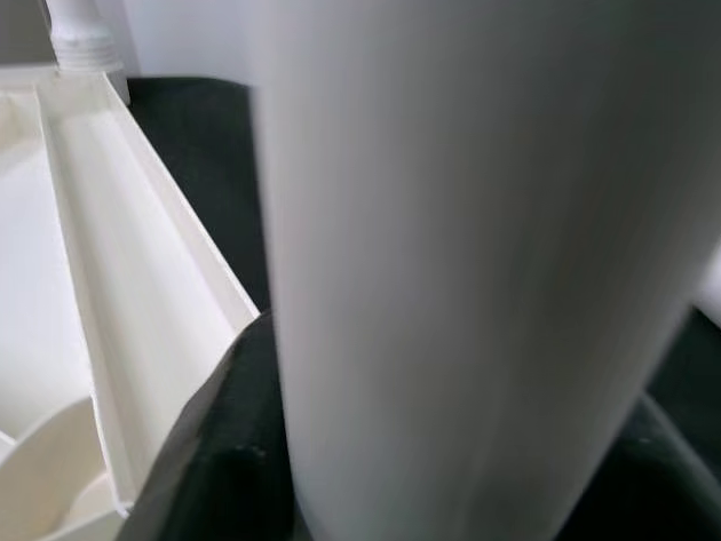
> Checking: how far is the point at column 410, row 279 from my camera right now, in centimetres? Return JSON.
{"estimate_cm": 5}
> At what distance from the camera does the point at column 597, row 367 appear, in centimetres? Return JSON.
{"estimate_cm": 6}
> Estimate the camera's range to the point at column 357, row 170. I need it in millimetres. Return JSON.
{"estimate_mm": 46}
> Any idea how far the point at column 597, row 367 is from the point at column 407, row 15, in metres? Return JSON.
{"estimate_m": 0.04}
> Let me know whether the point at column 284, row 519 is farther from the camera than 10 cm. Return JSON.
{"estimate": false}
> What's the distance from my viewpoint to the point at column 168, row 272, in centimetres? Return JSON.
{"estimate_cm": 24}
